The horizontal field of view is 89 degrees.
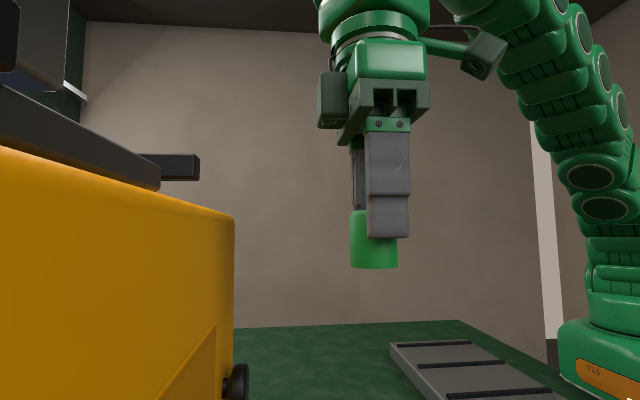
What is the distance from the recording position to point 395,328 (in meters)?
1.122

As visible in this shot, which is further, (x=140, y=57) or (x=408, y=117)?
(x=140, y=57)

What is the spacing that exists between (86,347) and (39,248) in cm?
4.0

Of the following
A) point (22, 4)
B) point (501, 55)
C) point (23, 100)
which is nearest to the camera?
point (23, 100)

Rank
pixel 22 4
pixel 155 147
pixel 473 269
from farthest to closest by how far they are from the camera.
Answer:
1. pixel 473 269
2. pixel 155 147
3. pixel 22 4

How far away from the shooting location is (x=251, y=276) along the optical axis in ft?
6.382

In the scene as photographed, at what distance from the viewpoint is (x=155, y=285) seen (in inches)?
6.18

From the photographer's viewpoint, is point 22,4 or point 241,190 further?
point 241,190

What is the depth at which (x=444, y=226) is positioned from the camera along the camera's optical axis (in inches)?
82.76

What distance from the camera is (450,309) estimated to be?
2.053m

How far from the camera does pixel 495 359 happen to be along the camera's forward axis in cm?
75.0

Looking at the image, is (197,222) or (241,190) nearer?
(197,222)

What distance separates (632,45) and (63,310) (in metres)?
2.686

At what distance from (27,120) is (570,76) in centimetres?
58.7

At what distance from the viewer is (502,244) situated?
2132mm

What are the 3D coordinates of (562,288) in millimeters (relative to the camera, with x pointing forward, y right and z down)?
(2291, 1716, 626)

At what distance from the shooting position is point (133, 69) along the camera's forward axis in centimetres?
199.2

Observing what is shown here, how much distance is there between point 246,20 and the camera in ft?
6.566

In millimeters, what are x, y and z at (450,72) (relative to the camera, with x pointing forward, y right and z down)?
(2214, 893, -872)

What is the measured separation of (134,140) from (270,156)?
81.6 centimetres

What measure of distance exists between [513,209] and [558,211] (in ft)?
1.475

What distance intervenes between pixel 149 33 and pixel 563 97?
2281 millimetres

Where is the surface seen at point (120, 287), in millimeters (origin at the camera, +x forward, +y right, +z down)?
(124, -76, 33)
